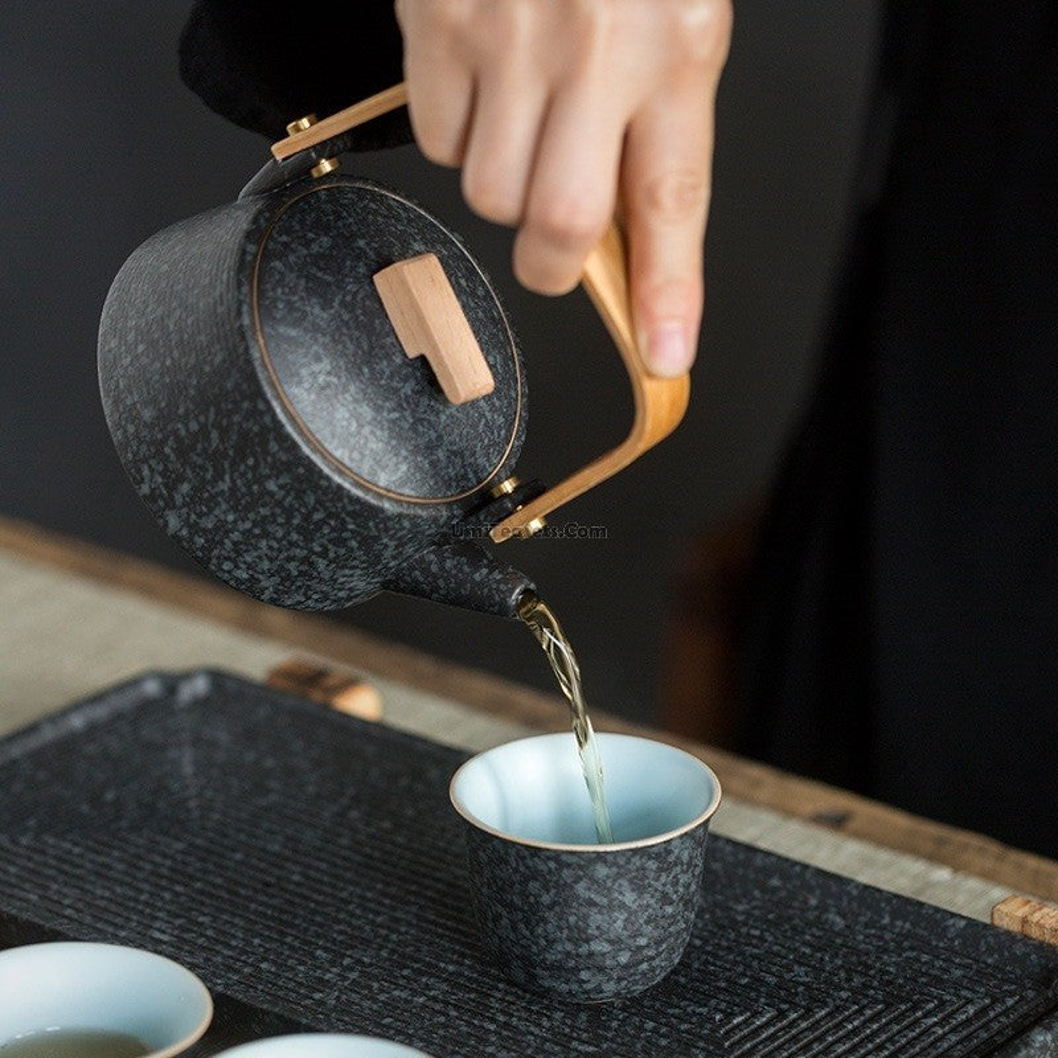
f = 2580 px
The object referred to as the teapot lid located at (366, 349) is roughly 8 cm long.
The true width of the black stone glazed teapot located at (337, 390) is 12 cm.
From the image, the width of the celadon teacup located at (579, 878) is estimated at 6 cm.
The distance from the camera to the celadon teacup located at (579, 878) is 61 cm.
